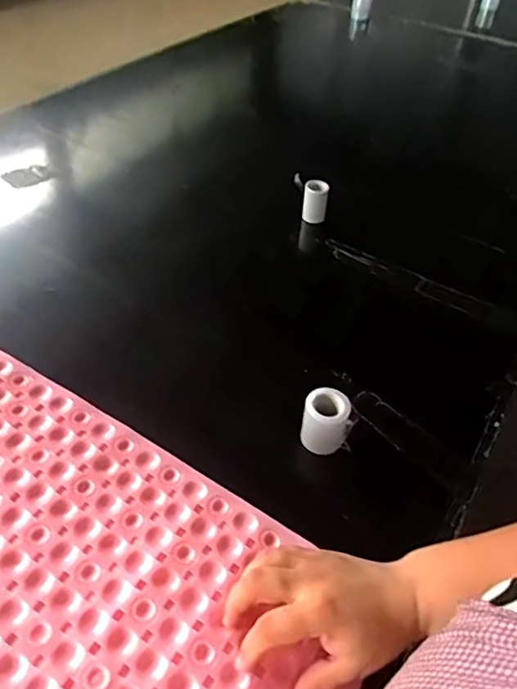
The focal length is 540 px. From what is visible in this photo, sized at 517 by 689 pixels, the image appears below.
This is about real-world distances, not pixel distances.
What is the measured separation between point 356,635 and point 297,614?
0.046 meters

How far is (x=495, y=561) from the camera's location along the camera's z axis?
0.408 meters

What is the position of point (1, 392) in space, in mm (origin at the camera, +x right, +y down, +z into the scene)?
(-268, 50, 564)

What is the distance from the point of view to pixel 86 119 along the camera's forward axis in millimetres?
1256

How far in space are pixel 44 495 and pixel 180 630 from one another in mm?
172

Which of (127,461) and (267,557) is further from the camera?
(127,461)

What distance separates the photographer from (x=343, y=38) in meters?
2.577

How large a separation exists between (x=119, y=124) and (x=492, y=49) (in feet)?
5.396

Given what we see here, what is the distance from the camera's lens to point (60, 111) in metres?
1.229

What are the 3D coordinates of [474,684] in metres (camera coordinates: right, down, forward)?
(0.100, 0.158, 0.252)

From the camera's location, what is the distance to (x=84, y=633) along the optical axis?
0.412m

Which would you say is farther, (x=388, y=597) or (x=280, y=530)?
(x=280, y=530)

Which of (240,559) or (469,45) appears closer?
(240,559)

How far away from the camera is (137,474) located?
0.516 m

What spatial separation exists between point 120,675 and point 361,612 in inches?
7.15

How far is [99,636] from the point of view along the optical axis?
412mm

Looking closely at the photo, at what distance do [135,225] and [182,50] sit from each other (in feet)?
2.976

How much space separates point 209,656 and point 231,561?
0.247ft

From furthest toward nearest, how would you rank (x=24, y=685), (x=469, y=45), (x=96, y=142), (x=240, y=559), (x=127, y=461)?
(x=469, y=45)
(x=96, y=142)
(x=127, y=461)
(x=240, y=559)
(x=24, y=685)

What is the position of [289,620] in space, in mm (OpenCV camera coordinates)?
(22, 198, 388)

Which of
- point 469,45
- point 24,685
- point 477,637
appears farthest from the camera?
point 469,45

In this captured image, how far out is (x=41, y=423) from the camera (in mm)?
542

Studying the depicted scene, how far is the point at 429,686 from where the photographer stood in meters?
0.268
